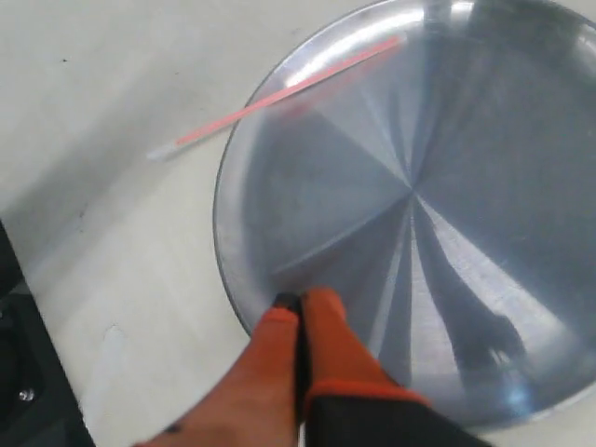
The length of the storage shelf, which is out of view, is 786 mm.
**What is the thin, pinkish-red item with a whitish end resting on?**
It is resting across the rim of the metal plate.

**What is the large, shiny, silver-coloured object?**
A metal plate

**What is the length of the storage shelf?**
The storage shelf is 786 mm long.

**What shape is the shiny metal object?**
Round

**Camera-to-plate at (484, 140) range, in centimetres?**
Approximately 26.9 centimeters.

